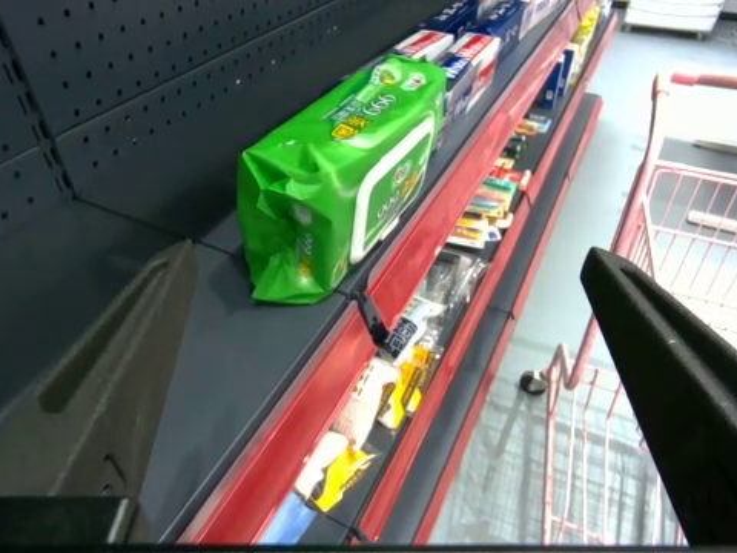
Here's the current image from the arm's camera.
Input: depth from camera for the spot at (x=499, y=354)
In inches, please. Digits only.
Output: 51.9
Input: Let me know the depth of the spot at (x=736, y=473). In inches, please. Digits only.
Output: 3.1
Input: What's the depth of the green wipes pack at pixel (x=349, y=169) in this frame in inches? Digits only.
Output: 11.8
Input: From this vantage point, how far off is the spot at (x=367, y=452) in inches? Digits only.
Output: 27.9
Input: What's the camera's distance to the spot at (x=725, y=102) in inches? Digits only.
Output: 102.1
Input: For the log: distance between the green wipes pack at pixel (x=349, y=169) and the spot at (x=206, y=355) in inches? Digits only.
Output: 5.7
